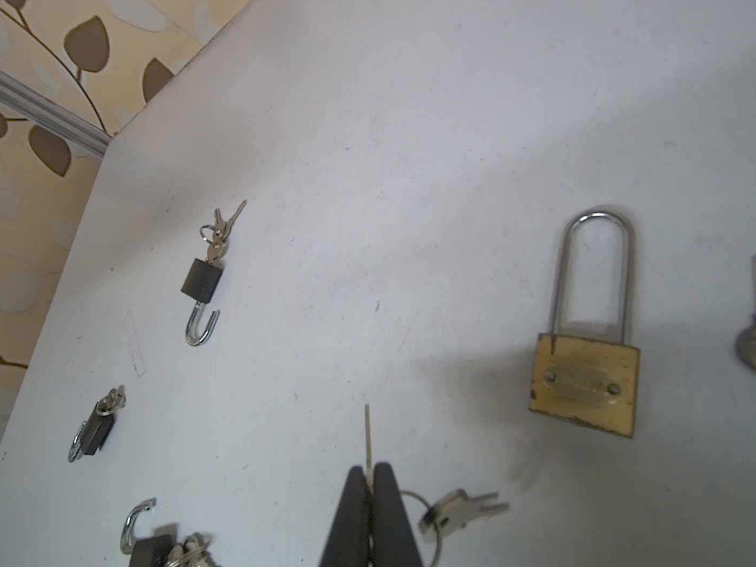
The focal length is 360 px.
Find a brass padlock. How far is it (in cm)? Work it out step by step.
Position in the image: (586, 371)
Edge pixels: (580, 424), (603, 209)
Span in pixels = sqrt((603 - 580)^2 + (424 - 209)^2) = 216 px
Actual span: about 7.6 cm
Distance from the camera = focal length * actual span / span in pixels = 360 * 7.6 / 216 = 12.7 cm
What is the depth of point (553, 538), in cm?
11.6
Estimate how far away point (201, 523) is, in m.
0.208
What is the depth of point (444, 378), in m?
0.154
